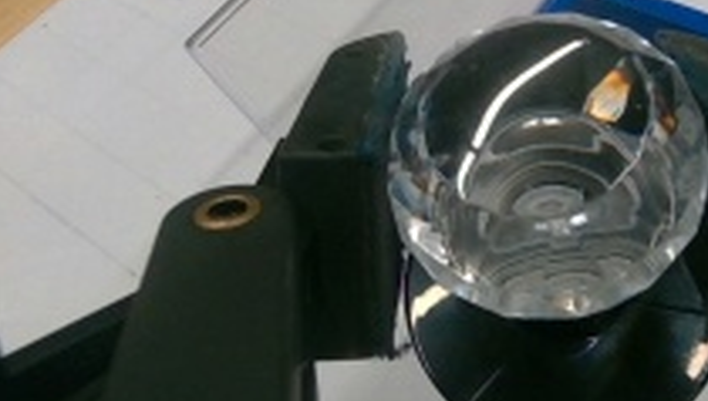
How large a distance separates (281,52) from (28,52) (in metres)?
0.196

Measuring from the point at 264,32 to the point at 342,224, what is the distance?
13.8cm

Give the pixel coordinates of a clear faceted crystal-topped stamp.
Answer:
[547,173]

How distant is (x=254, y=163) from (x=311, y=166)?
0.213 metres

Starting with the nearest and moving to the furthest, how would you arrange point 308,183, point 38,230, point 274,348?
point 274,348 → point 308,183 → point 38,230

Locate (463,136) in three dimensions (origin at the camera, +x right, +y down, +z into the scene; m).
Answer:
(0.015, -0.008, 0.095)

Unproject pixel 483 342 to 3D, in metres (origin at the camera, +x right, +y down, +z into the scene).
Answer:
(0.018, 0.019, 0.100)

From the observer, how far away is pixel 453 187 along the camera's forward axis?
0.092 meters

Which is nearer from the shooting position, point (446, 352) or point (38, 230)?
point (446, 352)

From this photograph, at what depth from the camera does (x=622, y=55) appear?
0.092 metres

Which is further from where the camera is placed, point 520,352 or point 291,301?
point 520,352

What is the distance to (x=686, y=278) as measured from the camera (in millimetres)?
95

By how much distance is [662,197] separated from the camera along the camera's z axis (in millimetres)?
87

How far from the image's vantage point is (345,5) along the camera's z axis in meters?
0.226

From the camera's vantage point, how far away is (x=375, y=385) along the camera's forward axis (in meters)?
0.234

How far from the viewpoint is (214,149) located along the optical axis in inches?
11.91

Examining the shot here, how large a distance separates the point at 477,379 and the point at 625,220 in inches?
1.18

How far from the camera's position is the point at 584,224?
87mm
